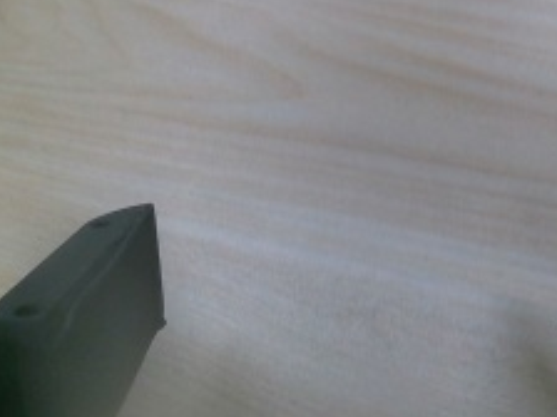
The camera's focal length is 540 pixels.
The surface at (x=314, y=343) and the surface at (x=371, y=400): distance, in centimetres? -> 1.8 cm.
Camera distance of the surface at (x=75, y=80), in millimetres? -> 171 mm.
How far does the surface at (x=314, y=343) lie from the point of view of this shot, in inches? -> 4.9 in.
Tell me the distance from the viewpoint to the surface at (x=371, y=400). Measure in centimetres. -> 11.7 cm.
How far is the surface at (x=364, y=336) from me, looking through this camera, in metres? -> 0.123 m.
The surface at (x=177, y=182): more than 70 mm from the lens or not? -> Yes.
